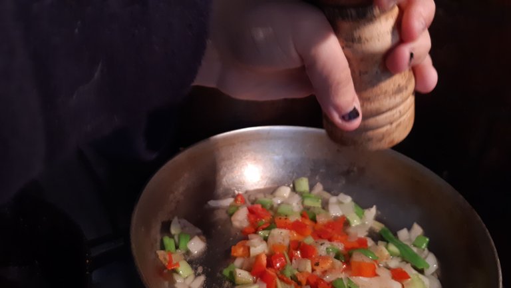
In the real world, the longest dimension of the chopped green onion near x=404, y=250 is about 3.6 cm.
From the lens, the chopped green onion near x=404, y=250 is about 49.4 cm away.
